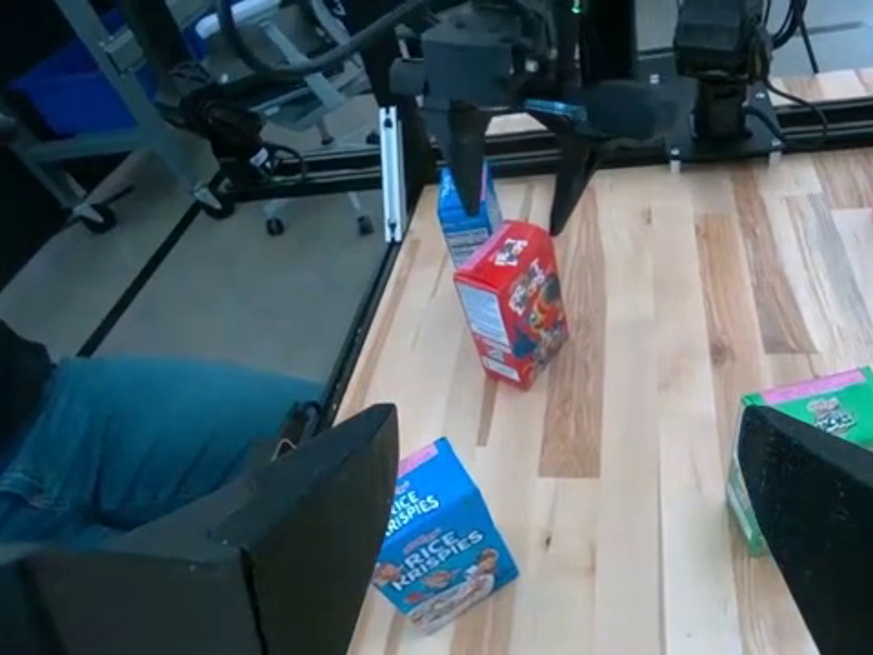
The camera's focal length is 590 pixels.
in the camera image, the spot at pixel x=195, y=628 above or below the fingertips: Below
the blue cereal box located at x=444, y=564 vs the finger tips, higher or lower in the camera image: Lower
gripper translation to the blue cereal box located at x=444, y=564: Left: 54 mm, down: 190 mm, forward: 176 mm
